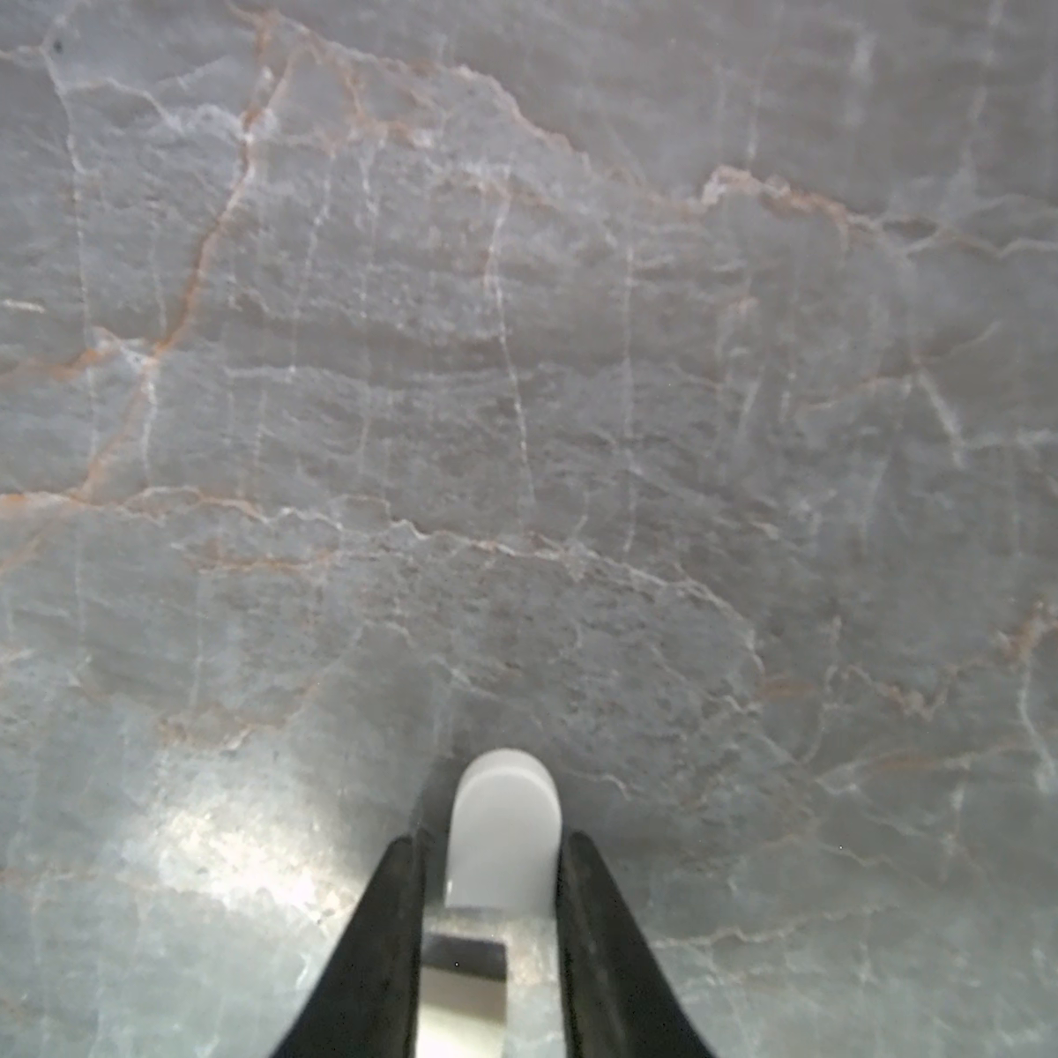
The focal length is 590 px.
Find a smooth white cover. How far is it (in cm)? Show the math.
Pixel: (501, 805)
Edge pixels: (449, 824), (561, 837)
Size in the image = √((561 - 449)² + (837 - 824)²) = 113 px
True size ≈ 1.7 cm
Distance = focal length · true size / size in the image = 590 · 1.7 / 113 = 8.9 cm
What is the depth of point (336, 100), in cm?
8.7
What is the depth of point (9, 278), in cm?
9.0
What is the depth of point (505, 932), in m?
0.098
